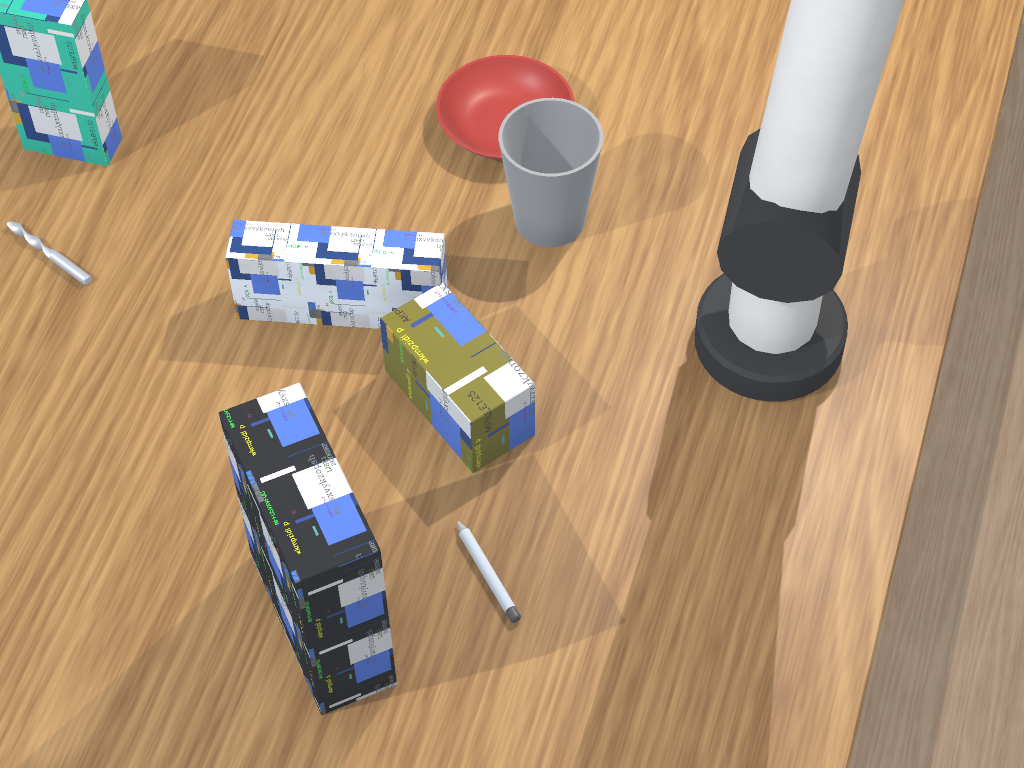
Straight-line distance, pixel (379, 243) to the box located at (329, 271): 0.05 meters.
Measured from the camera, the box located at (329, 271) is 1.64 meters away.
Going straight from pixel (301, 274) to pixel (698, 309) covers 0.33 meters.
